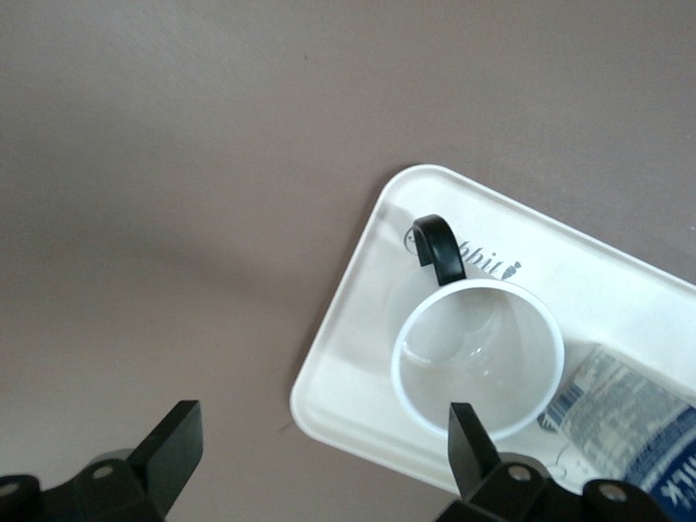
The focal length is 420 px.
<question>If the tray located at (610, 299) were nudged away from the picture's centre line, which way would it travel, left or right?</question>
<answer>right</answer>
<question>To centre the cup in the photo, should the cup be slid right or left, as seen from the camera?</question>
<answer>left</answer>
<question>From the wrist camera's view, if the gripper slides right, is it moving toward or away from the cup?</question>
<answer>toward</answer>
